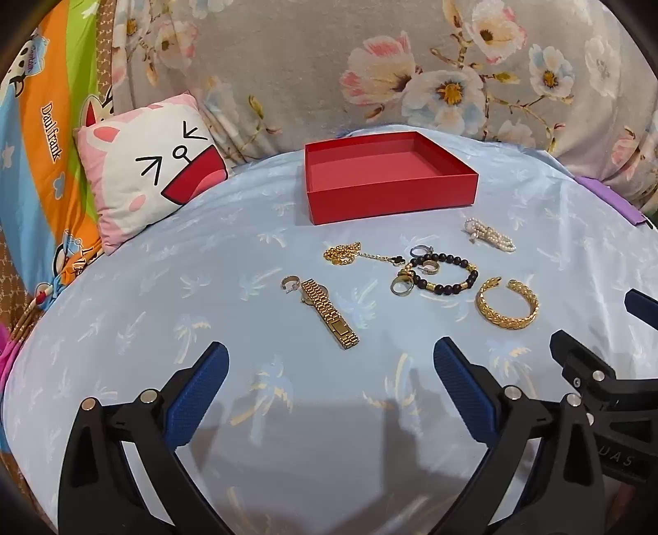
Could you work out the distance between point <350, 193> and the red box near <391, 198>?
(A) 0.026 m (B) 0.054 m (C) 0.012 m
Answer:
(B) 0.054 m
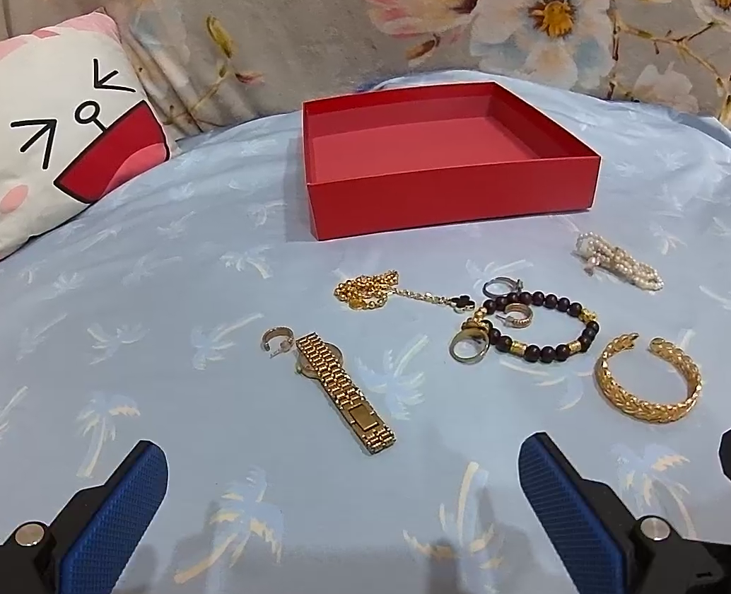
Could you work out the distance between the gold watch near <343, 392> and the pink-and-white cartoon cat pillow near <43, 137>?
(A) 0.487 m (B) 0.228 m
Answer:
(A) 0.487 m
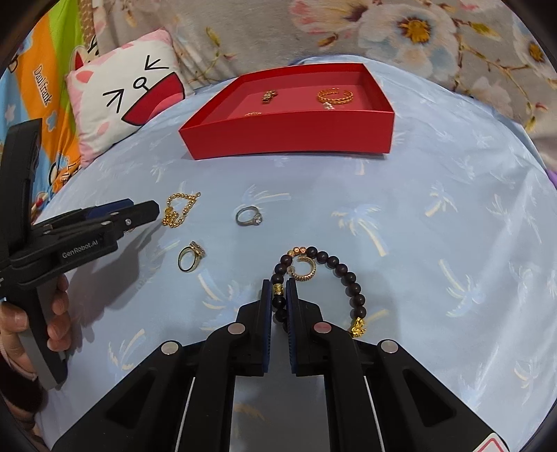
Could you work out the distance between point <198, 169> and point <334, 315>?
(A) 0.217 m (B) 0.339 m
Answer:
(A) 0.217 m
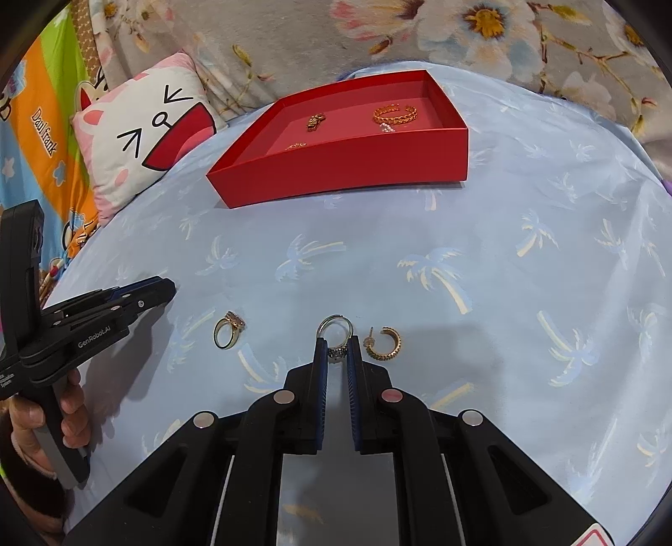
Could you work out the distance between the bed sheet near <462, 235> and point <520, 364>?
(A) 0.010 m (B) 0.021 m (C) 0.045 m (D) 0.097 m
Answer:
(D) 0.097 m
